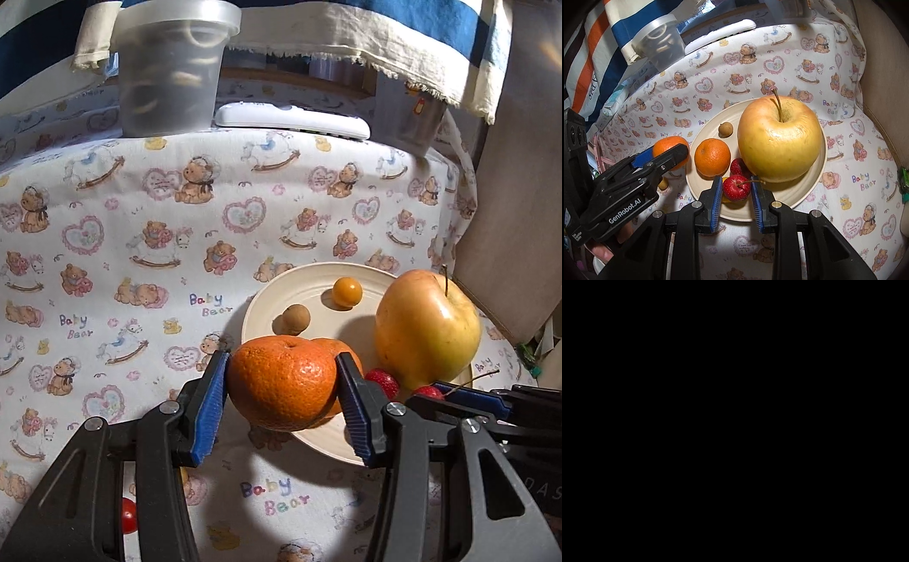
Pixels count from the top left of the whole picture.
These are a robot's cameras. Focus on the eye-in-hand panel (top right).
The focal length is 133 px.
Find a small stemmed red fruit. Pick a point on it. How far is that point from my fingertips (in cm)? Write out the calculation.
Where the fingertips would meet: at (737, 181), depth ≈ 12.9 cm
Small stemmed red fruit: at (736, 187), depth ≈ 10.8 cm
Forward = object depth - fingertip depth = 10.8 - 12.9 = -2.1 cm
Right of the fingertips ≈ -0.1 cm
Down from the fingertips ≈ -0.1 cm
Straight-line distance = √(forward² + right² + down²) = √((-2.1)² + (-0.1)² + (-0.1)²) = 2.1 cm
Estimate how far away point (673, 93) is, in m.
0.236
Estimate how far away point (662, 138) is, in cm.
32.5
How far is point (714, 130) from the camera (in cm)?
23.5
